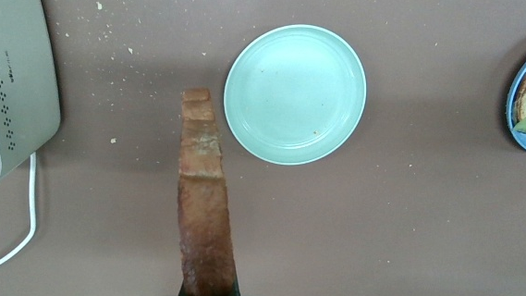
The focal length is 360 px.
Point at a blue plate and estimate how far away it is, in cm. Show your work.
Position in the image: (294, 92)
Endpoints: (224, 94), (365, 94)
Apparent size = 365 - 224 = 141 px
True size: about 19.9 cm
Distance = focal length * true size / apparent size = 360 * 19.9 / 141 = 50.8 cm
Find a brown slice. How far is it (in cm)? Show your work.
Position in the image: (204, 223)
Endpoints: (178, 217), (227, 212)
Apparent size = sqrt((227 - 178)^2 + (217 - 212)^2) = 49 px
True size: about 1.6 cm
Distance = focal length * true size / apparent size = 360 * 1.6 / 49 = 11.8 cm
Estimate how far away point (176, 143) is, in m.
0.533
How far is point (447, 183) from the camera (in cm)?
58.9
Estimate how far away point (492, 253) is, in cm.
65.1
